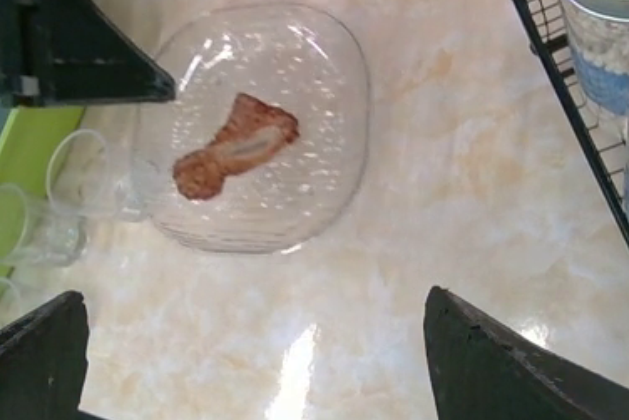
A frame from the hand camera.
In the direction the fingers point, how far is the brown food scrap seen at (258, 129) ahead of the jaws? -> roughly 19.0 cm
